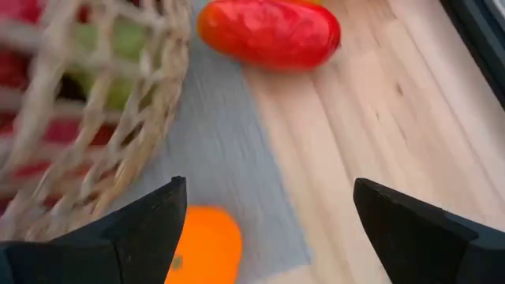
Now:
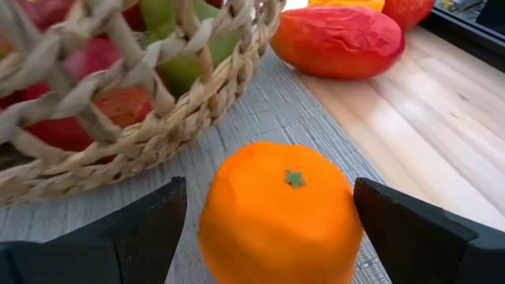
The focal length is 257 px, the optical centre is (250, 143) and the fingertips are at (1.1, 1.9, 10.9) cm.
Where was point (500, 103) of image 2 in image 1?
[435, 99]
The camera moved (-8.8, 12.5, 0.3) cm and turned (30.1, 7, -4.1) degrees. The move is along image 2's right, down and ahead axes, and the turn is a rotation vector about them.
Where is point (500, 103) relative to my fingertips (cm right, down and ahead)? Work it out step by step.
Match in image 1: (435, 99)
Lens distortion: small
Without the rotation = (435, 99) rotated by (-30.1, -7, 4.1) degrees = (398, 249)
Shift in y = 249 - 103 = 146 px
Pixels from centre = 249 - 143 = 106 px
Depth = (focal length * move down - pixels from centre * move ahead) / shift = (257 * 12.5 - 106 * 0.3) / 146 = (3212.5 - 31.8) / 146 = 3180.7 / 146 = 21.8 cm
Right of the camera: about 21.5 cm
Down from the camera: about -3.5 cm
From the fingertips = (right, down, depth) - fingertips = (21.5, -3.5, 21.8) - (1.1, 1.9, 10.9) = (20.4, -5.4, 10.9) cm
Between the fingers? no
